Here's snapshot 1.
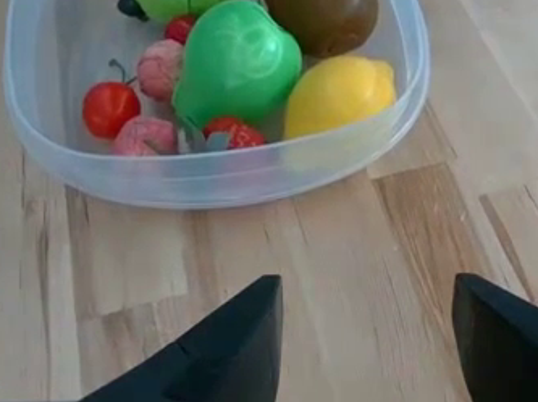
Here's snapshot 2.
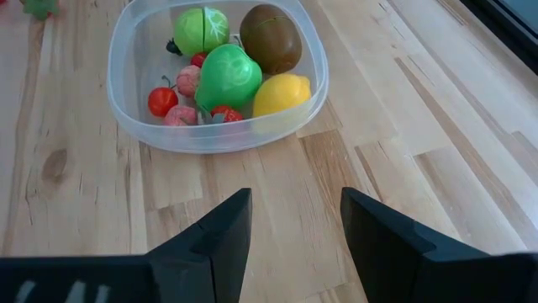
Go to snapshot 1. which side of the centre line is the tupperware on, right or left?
left
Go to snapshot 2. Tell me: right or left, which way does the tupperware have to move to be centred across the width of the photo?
right
